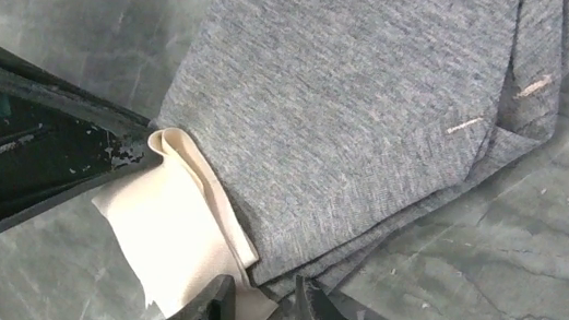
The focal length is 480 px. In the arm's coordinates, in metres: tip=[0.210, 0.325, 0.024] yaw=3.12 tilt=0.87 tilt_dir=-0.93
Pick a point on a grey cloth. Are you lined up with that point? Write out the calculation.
Grey cloth: at (359, 110)
Going straight down, the gripper lands at: (267, 285)
Offset right in the picture ≈ 0.029 m
Offset up in the picture ≈ 0.054 m
Picture right, in the arm's axes = (cos(yaw), sin(yaw)) = (cos(3.12), sin(3.12)) = (-1.000, 0.022)
Picture up, in the arm's axes = (-sin(yaw), cos(yaw)) = (-0.022, -1.000)
Move = offset right × picture right + offset up × picture up = 0.029 × (-1.000, 0.022) + 0.054 × (-0.022, -1.000) = (-0.030, -0.053) m
New position = tip + move = (0.210, 0.325) + (-0.030, -0.053) = (0.180, 0.272) m
Distance to move = √((-0.030)² + (-0.053)²) = 0.061 m
Lined up (within 0.02 m)? 0.061 ≥ 0.02, so no
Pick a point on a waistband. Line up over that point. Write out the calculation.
Waistband: at (177, 224)
Going straight down, the gripper lands at: (267, 285)
Offset right in the picture ≈ -0.034 m
Offset up in the picture ≈ 0.016 m
Picture right, in the arm's axes = (cos(yaw), sin(yaw)) = (cos(3.12), sin(3.12)) = (-1.000, 0.022)
Picture up, in the arm's axes = (-sin(yaw), cos(yaw)) = (-0.022, -1.000)
Move = offset right × picture right + offset up × picture up = -0.034 × (-1.000, 0.022) + 0.016 × (-0.022, -1.000) = (0.034, -0.017) m
New position = tip + move = (0.210, 0.325) + (0.034, -0.017) = (0.244, 0.308) m
Distance to move = √(0.034² + (-0.017)²) = 0.038 m
Already lined up (within 0.02 m)? 0.038 ≥ 0.02, so no
